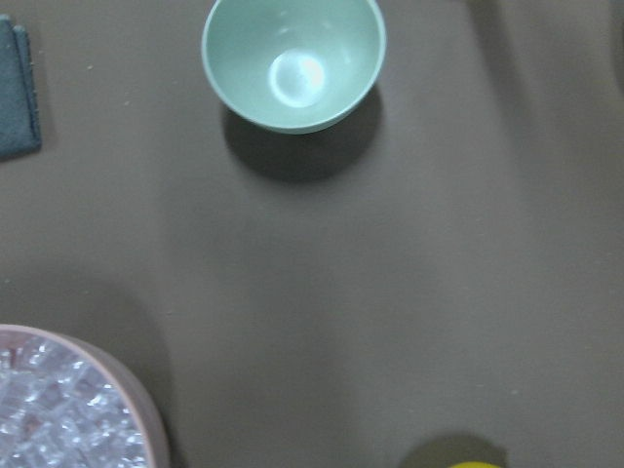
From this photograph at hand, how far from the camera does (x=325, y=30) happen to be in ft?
1.226

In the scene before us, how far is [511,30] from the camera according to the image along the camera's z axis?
374 mm

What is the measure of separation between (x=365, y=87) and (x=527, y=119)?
14.1 cm

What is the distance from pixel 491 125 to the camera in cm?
36.3

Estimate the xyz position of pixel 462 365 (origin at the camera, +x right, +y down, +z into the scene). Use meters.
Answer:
(0.111, 0.099, 0.336)

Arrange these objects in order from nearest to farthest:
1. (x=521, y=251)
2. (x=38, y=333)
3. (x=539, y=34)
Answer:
(x=38, y=333) → (x=521, y=251) → (x=539, y=34)

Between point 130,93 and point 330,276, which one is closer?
point 330,276

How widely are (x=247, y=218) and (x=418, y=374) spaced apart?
17.9 centimetres

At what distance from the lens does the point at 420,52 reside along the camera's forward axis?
1.236ft

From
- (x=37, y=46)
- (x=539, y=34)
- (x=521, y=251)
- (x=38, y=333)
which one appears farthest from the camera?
(x=37, y=46)

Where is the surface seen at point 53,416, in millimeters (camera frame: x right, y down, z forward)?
(-169, 119, 291)

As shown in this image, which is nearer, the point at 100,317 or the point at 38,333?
the point at 38,333

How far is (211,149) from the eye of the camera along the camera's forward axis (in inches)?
14.86

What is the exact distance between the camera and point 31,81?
0.390 m

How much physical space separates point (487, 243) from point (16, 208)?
1.276 feet

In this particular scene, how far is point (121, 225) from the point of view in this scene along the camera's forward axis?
1.223 feet

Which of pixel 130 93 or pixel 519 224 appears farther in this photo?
pixel 130 93

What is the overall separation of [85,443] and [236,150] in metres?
0.236

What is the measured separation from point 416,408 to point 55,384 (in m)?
0.249

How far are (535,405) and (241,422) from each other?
0.714ft

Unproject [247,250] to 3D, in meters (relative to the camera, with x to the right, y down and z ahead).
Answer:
(-0.053, 0.014, 0.362)

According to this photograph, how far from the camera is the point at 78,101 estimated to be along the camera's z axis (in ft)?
1.287

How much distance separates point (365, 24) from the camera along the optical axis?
1.152 feet
